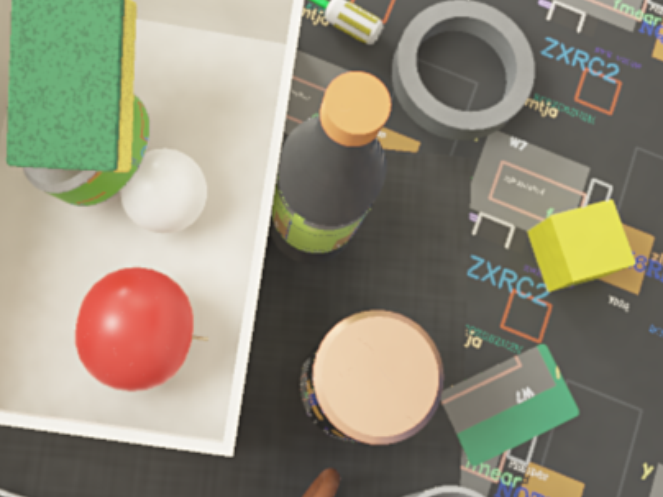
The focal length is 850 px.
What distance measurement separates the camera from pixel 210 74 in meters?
0.617

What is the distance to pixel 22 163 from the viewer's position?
49.1 centimetres

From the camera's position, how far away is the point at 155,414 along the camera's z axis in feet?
1.850

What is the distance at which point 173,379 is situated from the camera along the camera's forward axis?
22.43 inches

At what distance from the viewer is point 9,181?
1.917 ft

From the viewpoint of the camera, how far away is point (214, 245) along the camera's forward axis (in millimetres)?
592

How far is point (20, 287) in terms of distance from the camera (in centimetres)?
57.1
